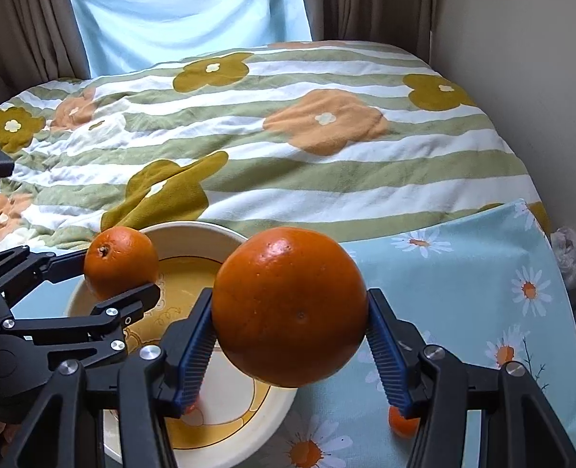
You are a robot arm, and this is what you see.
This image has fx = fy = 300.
Input: If you measured from the camera, would the point at column 314, row 131 or the point at column 108, row 376 be closer?
(a) the point at column 108, row 376 (b) the point at column 314, row 131
Output: a
Input: Tell me which of the point at column 121, row 243 and the point at column 364, row 305 sits nearer to the lens.
(a) the point at column 364, row 305 (b) the point at column 121, row 243
Output: a
Input: Say the depth of the point at column 127, row 30.
(a) 297 mm (b) 996 mm (c) 544 mm (d) 1822 mm
Output: b
Input: How far is the point at column 120, row 60 from me, looking through this camera?
(a) 1106 mm (b) 1949 mm
Output: a
Input: How far away does the point at column 179, row 56 sit from the point where this was shot?
(a) 1154 mm (b) 1781 mm
Output: a
Input: Roughly how far is the point at column 179, row 56 from the point at column 127, row 30 in the actual scene?
(a) 689 mm (b) 1511 mm (c) 314 mm
Output: c
